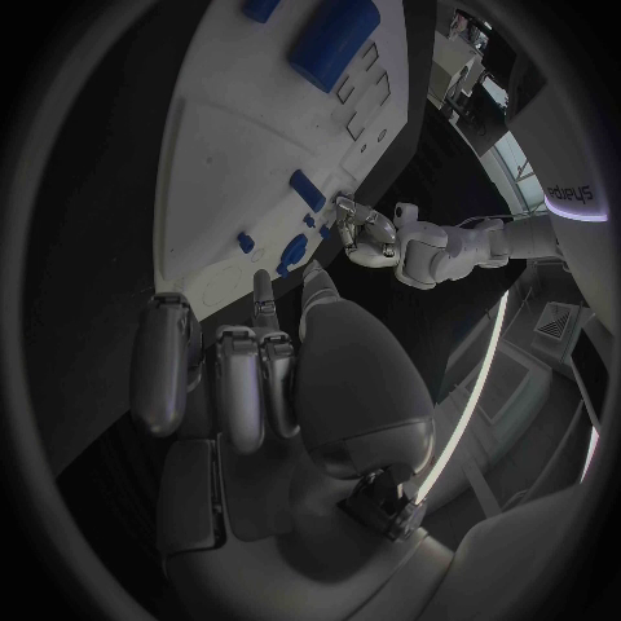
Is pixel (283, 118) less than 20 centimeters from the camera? yes
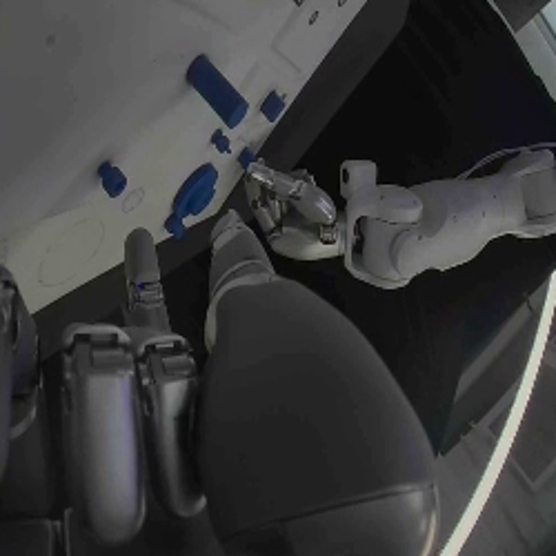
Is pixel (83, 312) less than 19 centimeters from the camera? no
